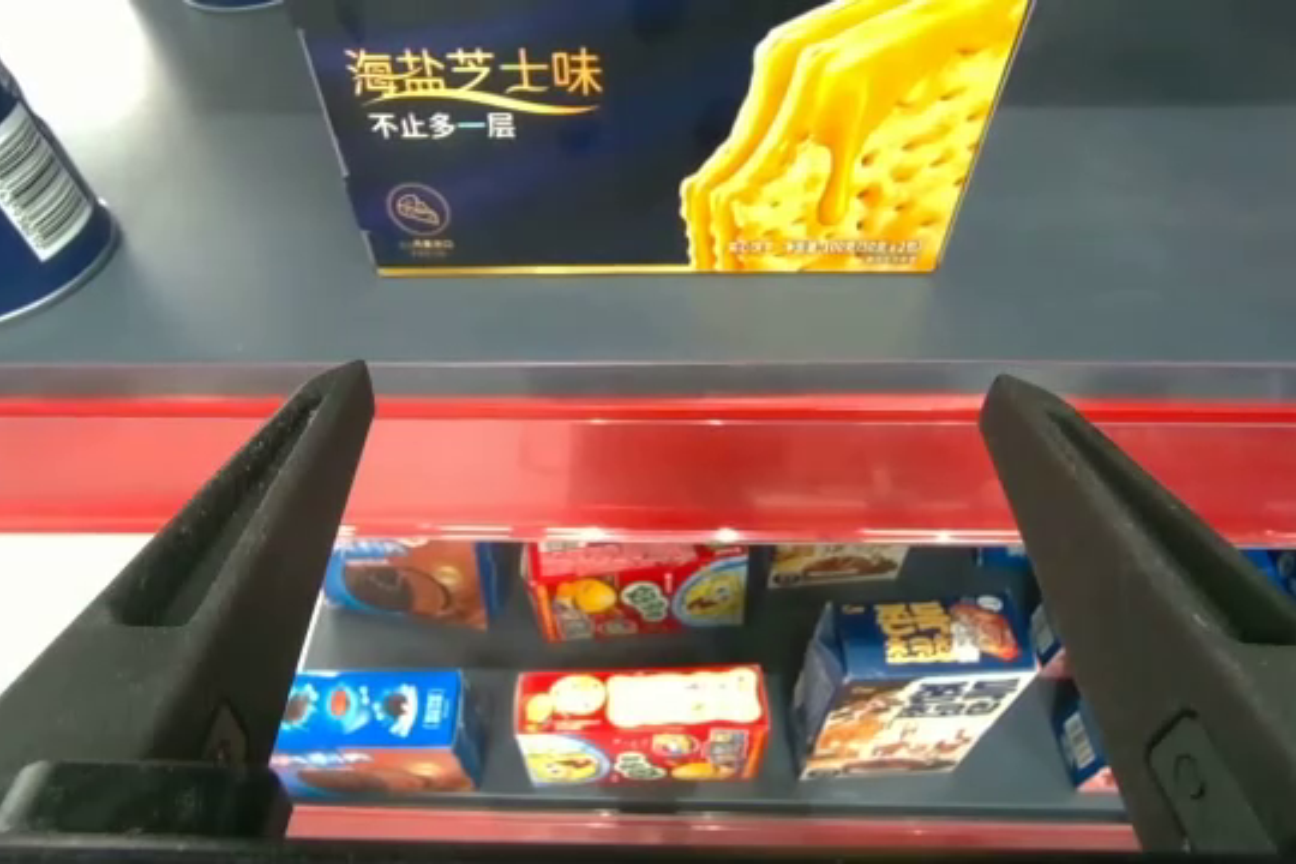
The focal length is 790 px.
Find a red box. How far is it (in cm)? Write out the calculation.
Location: (610, 723)
Edges: (514, 730), (766, 721)
Span in the image = sqrt((766 - 514)**2 + (730 - 721)**2) = 252 px
Actual span ~ 14.7 cm
Distance from the camera = focal length * actual span / span in the image = 790 * 14.7 / 252 = 46.1 cm
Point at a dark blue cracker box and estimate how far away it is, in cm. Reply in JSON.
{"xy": [382, 728], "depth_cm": 45.7}
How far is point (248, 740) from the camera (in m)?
0.083
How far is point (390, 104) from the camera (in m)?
0.184
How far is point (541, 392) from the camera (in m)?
0.206
